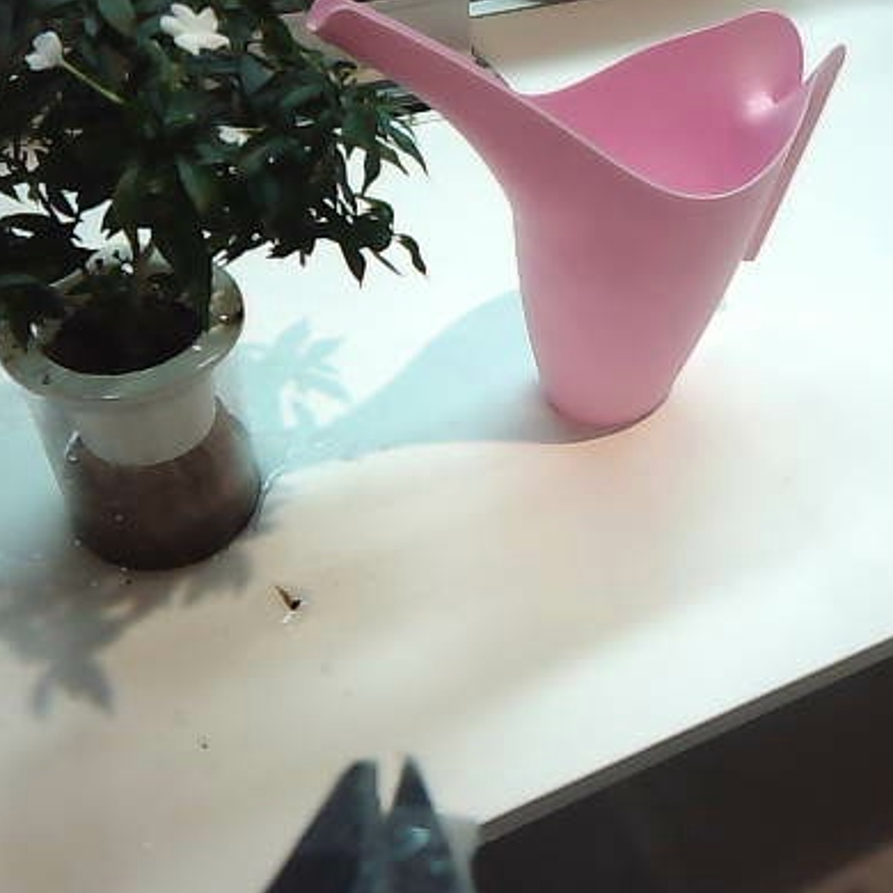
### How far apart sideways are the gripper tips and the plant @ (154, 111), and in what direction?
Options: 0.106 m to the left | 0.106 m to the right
0.106 m to the left

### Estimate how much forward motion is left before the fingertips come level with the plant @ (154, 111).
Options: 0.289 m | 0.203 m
0.289 m

